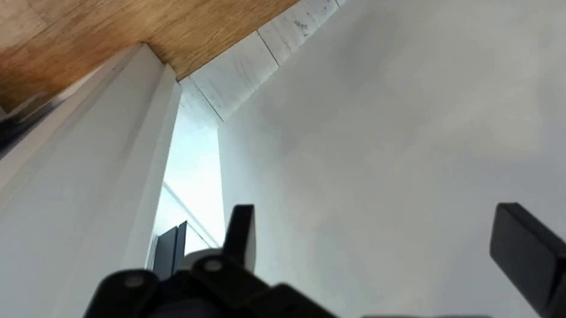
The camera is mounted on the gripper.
Q: Would the point at (186, 106) be more than 80 inches from the camera in this shot? (yes/no)
A: no
Q: Any idea how far the point at (170, 18) is from the point at (186, 106)?
A: approximately 8.2 inches
Q: What's the camera's distance to the point at (442, 79)?
A: approximately 20.0 inches
Q: what depth is the point at (240, 143) at
A: approximately 35.0 inches
Q: Seen from the camera, which is farther off, the point at (102, 10) or the point at (346, 220)?
A: the point at (102, 10)
